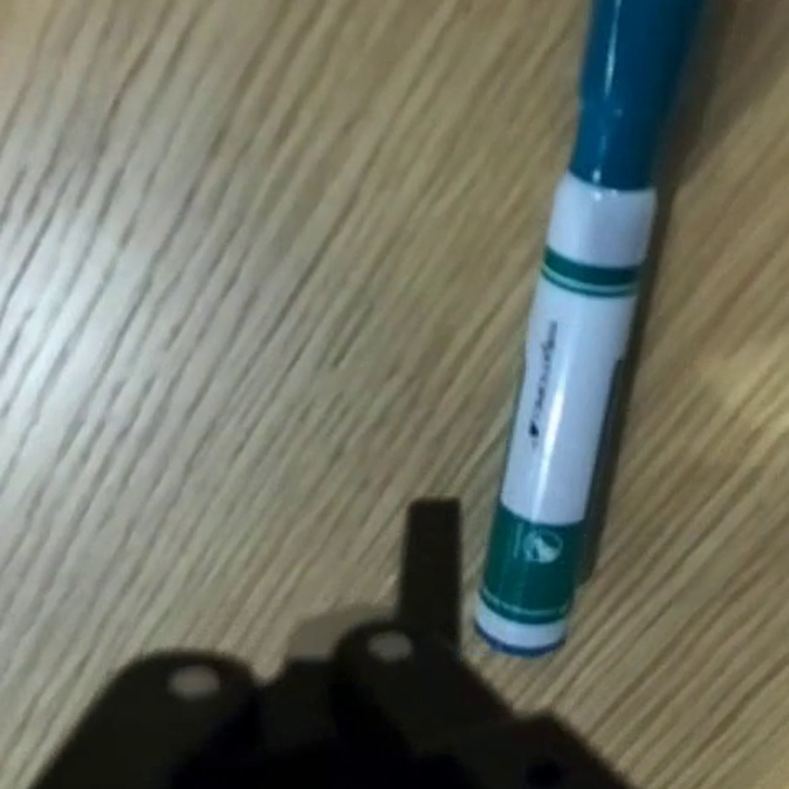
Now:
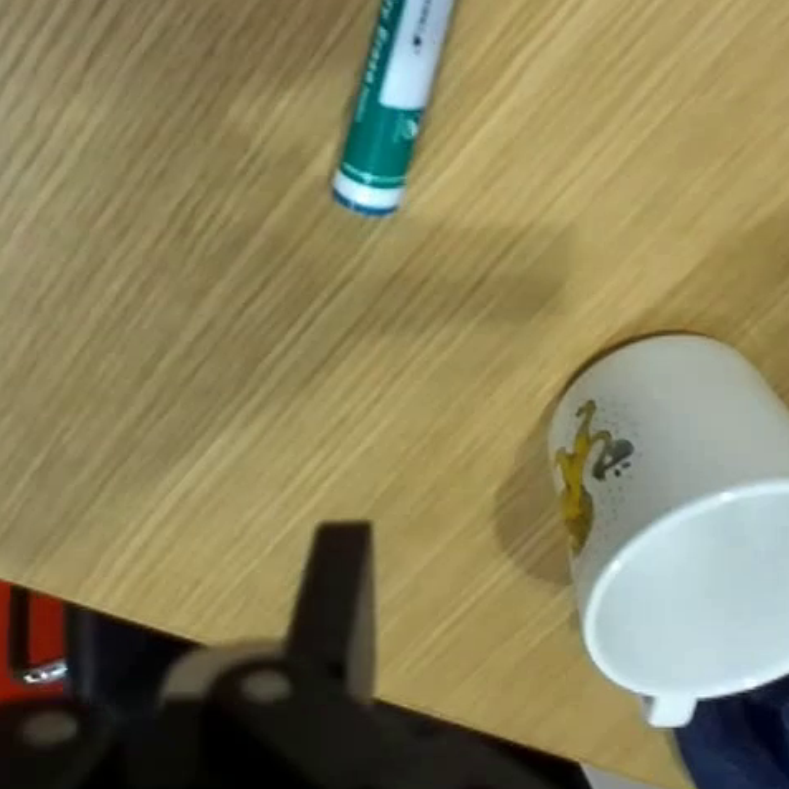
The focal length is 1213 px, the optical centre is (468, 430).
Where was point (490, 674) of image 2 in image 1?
out of view
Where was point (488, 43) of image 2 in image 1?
[719, 423]
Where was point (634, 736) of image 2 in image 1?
out of view
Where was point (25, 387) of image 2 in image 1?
out of view
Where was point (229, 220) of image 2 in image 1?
hidden
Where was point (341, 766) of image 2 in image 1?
on the gripper
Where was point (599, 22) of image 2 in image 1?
out of view
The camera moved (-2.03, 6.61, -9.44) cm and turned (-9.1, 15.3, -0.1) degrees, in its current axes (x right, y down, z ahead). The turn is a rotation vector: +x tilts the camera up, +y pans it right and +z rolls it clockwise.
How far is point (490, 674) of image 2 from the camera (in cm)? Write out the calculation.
In image 1: out of view, so can't triangulate
Depth: about 50.7 cm
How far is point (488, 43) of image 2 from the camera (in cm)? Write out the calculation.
In image 1: (719, 423)
Lens distortion: small
With the camera's turn undone = (719, 423) rotated by (9.1, -15.3, 0.1) degrees = (392, 230)
Parallax in y = 230 - 43 = 187 px
Pixels from centre = 230 - 430 = -200 px
Depth = (focal length * move down - pixels from centre * move ahead) / parallax = (1213 * 6.61 - (-200) * (-9.44)) / 187 = (8017.93 - 1888) / 187 = 6129.93 / 187 = 32.8 cm
